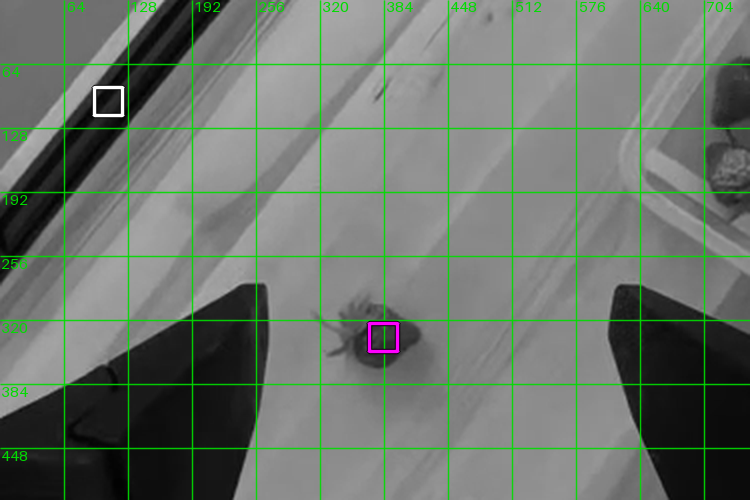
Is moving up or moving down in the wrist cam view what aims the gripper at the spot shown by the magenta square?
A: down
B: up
A: down
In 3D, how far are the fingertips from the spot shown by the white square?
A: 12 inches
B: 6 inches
A: 12 inches
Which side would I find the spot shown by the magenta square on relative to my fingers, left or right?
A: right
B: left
B: left
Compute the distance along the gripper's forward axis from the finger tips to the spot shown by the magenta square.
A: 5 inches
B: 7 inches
B: 7 inches
